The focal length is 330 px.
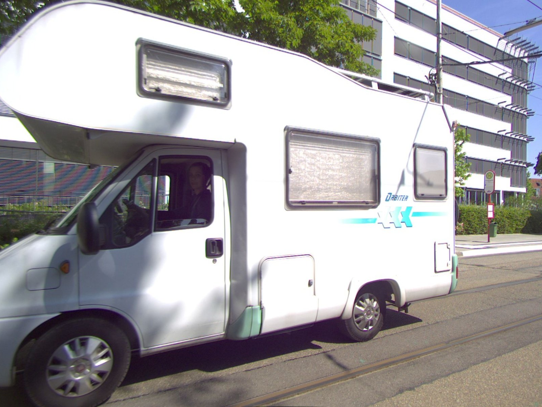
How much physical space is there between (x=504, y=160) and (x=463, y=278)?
4224 centimetres

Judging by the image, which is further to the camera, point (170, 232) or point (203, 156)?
point (203, 156)

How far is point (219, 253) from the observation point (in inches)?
118

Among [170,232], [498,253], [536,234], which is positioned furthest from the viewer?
[536,234]

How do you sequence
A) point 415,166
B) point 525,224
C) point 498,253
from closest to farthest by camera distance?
point 415,166
point 498,253
point 525,224

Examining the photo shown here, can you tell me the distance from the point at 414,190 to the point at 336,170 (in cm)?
121

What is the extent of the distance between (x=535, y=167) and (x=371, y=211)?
1335 inches

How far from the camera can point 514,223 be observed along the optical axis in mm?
24291

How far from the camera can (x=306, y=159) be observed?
10.8 ft

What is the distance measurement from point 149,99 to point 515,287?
7524mm

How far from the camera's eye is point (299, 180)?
10.7ft

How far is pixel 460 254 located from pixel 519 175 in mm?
45091

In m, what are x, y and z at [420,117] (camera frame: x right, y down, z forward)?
(1.86, -1.03, 4.09)

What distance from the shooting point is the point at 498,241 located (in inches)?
639

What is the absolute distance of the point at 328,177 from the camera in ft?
11.2

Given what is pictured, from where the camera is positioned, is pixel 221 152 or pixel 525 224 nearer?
pixel 221 152

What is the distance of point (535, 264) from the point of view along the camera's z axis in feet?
32.3

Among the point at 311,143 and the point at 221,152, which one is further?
the point at 311,143

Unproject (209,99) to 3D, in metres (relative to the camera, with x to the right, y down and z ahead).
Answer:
(-0.49, -0.80, 2.71)

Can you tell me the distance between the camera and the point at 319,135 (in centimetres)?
336

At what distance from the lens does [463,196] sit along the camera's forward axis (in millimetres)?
4484

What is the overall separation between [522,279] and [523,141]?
43599 millimetres

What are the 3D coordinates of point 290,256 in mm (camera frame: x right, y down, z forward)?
(184, 494, 3202)
